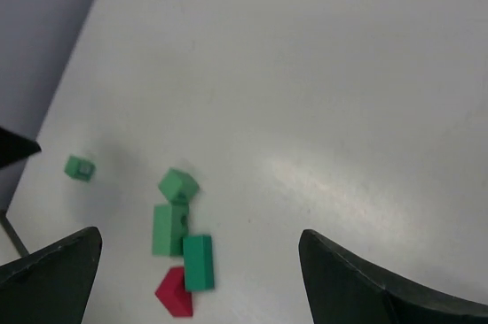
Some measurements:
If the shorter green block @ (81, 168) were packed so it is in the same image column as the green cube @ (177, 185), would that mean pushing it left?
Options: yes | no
no
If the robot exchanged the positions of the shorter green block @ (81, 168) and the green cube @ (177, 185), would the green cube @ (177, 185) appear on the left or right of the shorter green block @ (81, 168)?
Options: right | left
left
